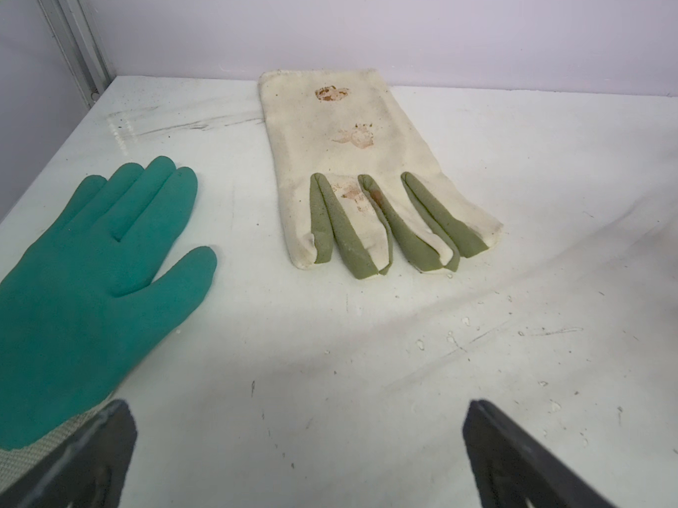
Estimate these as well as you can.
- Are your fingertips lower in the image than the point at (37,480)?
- No.
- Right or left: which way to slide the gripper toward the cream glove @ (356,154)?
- Right.
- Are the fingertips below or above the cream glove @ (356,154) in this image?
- Below.
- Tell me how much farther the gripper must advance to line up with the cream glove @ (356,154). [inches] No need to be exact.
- 9 inches.
